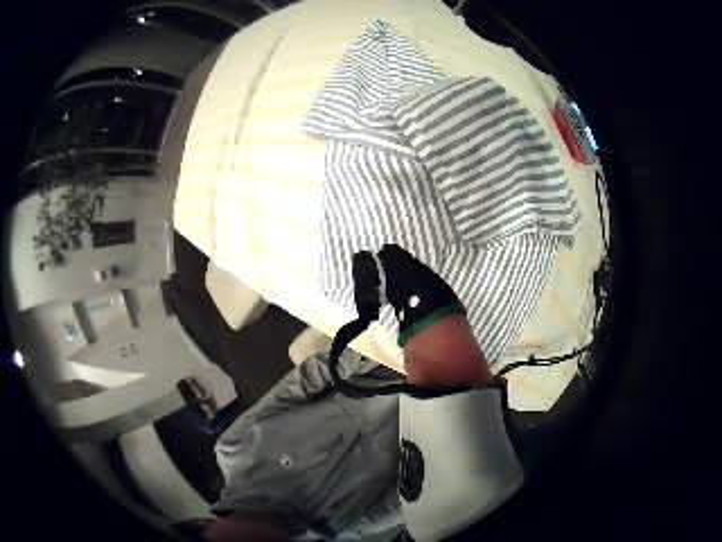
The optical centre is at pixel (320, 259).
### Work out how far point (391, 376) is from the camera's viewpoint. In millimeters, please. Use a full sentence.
In camera coordinates, point (391, 376) has a depth of 413 mm.

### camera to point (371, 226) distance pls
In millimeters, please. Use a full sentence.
Along the camera's viewing axis, point (371, 226) is 204 mm out.

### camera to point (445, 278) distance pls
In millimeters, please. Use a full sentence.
Relative to the camera, point (445, 278) sits at a depth of 180 mm.

